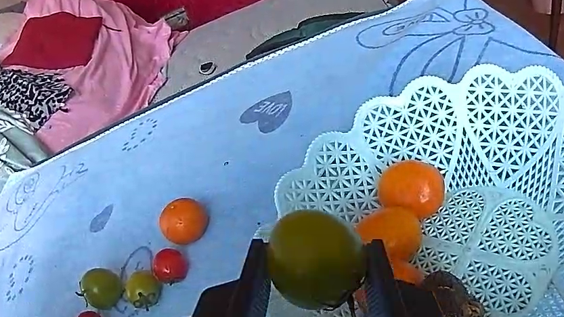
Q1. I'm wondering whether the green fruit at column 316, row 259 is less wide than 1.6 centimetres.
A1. no

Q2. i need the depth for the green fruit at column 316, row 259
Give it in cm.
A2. It's about 10.5 centimetres away.

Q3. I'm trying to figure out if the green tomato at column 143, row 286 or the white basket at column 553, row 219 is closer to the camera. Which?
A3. The white basket is closest.

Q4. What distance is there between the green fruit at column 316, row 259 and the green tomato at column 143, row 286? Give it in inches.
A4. I'd say 9.0 inches.

